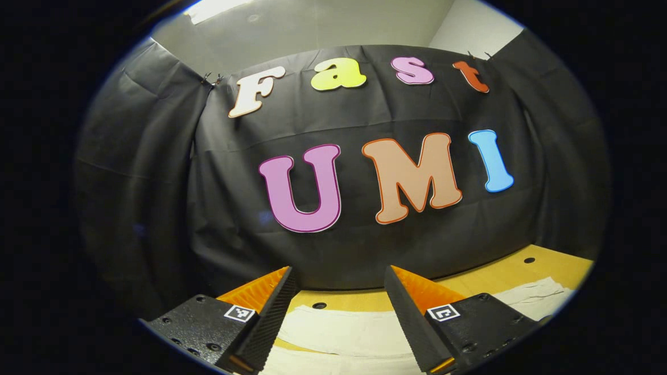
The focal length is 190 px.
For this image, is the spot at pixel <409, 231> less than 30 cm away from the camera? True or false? False.
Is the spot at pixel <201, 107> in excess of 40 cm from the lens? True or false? True.
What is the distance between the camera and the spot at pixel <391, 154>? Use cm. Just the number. 60.3
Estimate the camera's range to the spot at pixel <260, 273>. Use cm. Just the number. 65.5
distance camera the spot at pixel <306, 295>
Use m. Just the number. 0.638
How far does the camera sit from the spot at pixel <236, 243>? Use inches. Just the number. 25.8
